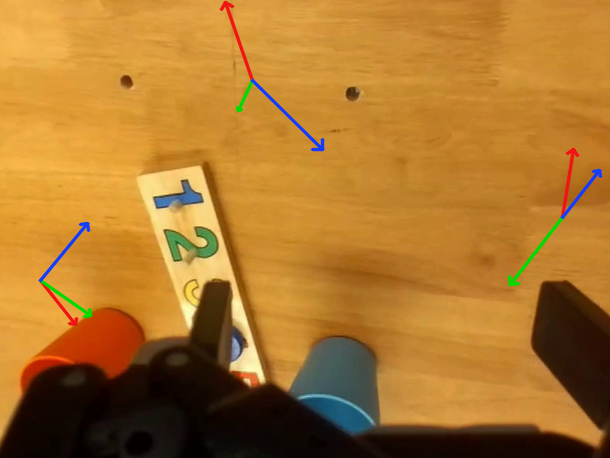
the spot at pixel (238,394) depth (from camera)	3.7 in
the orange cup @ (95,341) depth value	17.4 in
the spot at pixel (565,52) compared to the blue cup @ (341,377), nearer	the spot at pixel (565,52)
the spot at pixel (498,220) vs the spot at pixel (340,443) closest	the spot at pixel (340,443)
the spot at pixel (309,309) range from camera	17.8 in
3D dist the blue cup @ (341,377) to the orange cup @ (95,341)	7.7 in
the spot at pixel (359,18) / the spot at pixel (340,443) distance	12.5 in
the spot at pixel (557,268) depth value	15.7 in
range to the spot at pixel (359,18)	14.0 in
